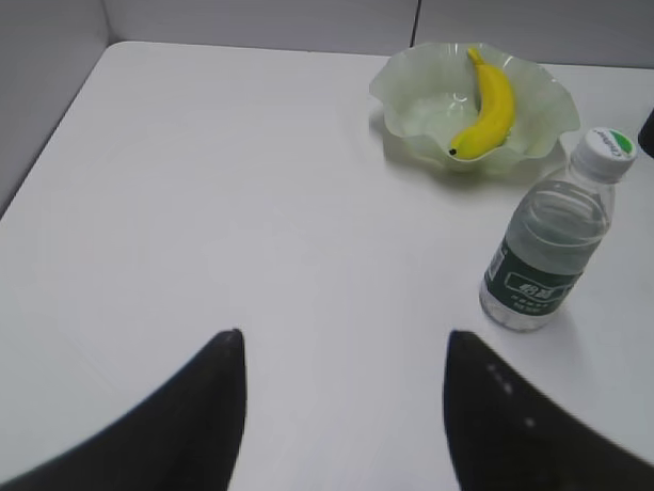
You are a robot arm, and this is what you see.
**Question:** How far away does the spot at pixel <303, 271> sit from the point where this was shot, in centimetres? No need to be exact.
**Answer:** I'd say 45 centimetres.

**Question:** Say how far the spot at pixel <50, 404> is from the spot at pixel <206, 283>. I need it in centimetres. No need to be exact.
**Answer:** roughly 14 centimetres

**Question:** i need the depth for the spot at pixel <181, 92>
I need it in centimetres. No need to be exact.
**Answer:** Maybe 62 centimetres.

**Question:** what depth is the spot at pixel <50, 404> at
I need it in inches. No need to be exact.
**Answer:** Around 14 inches.

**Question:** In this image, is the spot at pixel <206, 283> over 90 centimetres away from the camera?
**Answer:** No

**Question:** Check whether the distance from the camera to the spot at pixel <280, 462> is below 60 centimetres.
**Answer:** Yes

